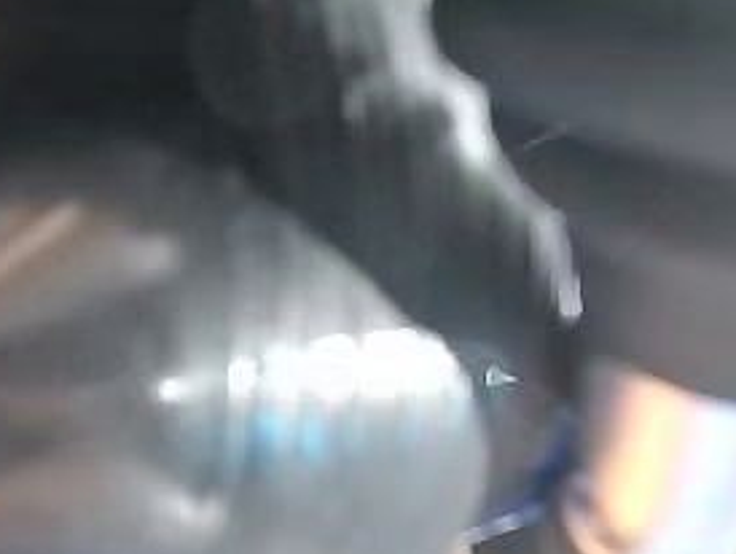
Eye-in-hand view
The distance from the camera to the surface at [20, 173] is 2.3 inches.
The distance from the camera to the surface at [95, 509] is 2.3 inches.
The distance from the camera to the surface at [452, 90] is 3.0 inches.
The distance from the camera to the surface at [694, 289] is 2.7 inches.
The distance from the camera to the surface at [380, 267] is 2.9 inches.
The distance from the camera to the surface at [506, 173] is 3.1 inches.
